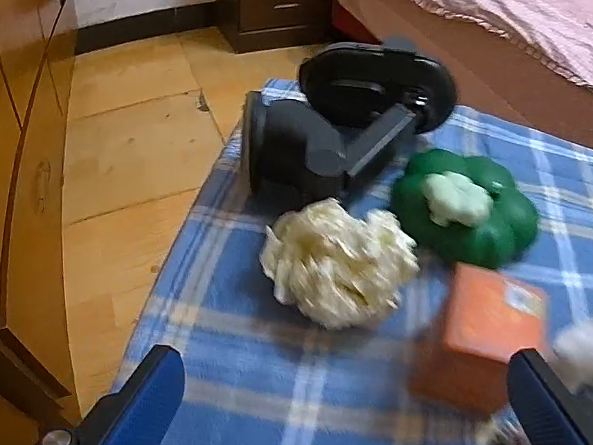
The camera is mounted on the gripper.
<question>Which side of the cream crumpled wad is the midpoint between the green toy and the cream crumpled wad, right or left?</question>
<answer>right</answer>
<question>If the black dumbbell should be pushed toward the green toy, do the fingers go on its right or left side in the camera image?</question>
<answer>left</answer>
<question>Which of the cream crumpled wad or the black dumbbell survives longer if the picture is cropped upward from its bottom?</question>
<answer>the black dumbbell</answer>
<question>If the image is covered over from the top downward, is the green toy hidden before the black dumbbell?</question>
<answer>no</answer>
